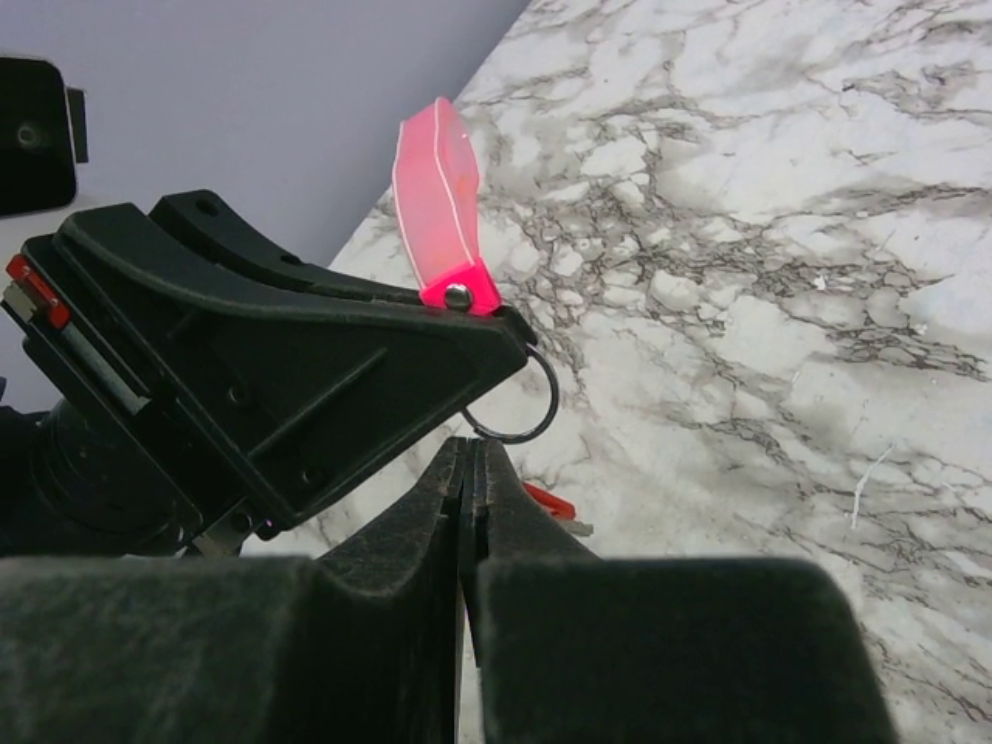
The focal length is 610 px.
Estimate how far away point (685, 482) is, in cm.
32.0
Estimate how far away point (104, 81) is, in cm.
50.9
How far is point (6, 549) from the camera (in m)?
0.207
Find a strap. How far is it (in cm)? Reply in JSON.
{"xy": [437, 194], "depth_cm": 16.0}
